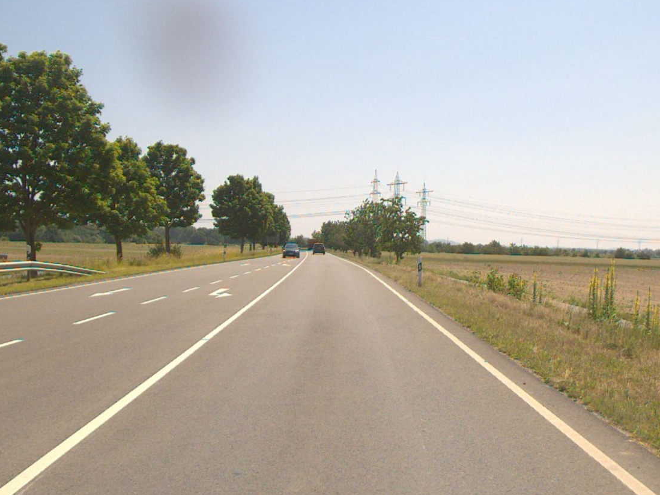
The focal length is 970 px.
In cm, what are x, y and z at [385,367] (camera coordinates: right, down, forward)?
(68, 140, 1189)

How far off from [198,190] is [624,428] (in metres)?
66.0

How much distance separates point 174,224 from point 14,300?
46691 mm

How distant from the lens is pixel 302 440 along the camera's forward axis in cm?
754

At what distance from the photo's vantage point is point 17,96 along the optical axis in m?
43.5

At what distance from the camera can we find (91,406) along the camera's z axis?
9.09 meters

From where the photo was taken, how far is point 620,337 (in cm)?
1496

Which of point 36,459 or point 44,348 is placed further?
point 44,348

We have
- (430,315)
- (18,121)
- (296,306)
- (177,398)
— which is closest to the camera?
(177,398)

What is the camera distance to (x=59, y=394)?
9.68 meters

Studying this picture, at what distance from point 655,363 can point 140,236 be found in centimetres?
4814

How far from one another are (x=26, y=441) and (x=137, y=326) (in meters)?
10.2

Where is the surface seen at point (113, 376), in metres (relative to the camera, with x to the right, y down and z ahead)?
(-2.43, 1.39, 11.04)

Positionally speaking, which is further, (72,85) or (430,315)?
(72,85)

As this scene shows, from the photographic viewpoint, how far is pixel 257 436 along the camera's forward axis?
7.67m

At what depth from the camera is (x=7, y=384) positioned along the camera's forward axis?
10.5 meters

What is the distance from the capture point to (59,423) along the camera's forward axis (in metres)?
8.25

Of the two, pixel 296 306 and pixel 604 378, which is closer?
pixel 604 378

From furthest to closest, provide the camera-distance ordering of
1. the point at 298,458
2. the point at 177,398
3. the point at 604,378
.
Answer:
the point at 604,378
the point at 177,398
the point at 298,458

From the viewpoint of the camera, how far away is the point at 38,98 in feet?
140

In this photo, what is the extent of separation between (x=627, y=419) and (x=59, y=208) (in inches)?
1394

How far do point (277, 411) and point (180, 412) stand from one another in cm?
87

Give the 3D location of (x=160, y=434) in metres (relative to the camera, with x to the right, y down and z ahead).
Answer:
(-1.35, 1.41, 7.79)
